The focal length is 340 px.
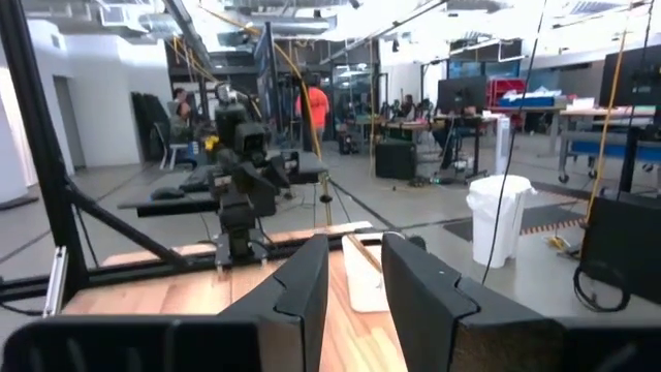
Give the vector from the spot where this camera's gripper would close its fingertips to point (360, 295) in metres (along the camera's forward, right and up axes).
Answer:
(0.540, 0.053, -0.189)

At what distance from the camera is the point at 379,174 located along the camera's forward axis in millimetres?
5189

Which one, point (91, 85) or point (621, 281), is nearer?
point (621, 281)

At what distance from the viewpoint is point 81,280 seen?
0.740 meters

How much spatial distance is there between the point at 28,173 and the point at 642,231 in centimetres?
677.5

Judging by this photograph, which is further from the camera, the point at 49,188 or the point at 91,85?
the point at 91,85

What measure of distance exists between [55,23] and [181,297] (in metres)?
5.921

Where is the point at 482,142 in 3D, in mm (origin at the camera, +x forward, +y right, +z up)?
(5314, 2462, 732)

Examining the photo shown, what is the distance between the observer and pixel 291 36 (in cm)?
529.6

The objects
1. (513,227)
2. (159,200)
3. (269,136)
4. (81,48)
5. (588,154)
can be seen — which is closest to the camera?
(269,136)

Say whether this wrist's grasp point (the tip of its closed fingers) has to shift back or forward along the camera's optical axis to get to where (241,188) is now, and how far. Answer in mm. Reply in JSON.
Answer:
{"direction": "forward", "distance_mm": 482}

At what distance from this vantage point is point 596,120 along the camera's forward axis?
153.35 inches

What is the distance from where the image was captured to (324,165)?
132.0 cm

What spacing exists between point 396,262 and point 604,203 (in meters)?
2.482

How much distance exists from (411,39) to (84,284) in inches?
222.01

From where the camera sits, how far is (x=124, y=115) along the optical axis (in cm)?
552.2

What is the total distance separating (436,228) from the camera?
3138 mm

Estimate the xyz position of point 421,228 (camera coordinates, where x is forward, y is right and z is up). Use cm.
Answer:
(314.9, 88.0, -38.4)

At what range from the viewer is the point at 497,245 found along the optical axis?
2304mm

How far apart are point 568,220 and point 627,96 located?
3.932ft

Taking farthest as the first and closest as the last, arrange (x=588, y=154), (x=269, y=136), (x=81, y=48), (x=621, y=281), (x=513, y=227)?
(x=81, y=48)
(x=588, y=154)
(x=513, y=227)
(x=621, y=281)
(x=269, y=136)

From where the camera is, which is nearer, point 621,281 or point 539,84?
point 621,281

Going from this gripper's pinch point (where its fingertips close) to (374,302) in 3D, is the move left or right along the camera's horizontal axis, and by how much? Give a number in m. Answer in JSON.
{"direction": "right", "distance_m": 0.075}

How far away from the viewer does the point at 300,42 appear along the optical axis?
18.147 ft

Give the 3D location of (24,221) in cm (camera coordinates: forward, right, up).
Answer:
(408.1, -373.8, -41.3)

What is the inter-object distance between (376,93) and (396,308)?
5.860m

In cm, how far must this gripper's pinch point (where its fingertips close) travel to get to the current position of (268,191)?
49.0
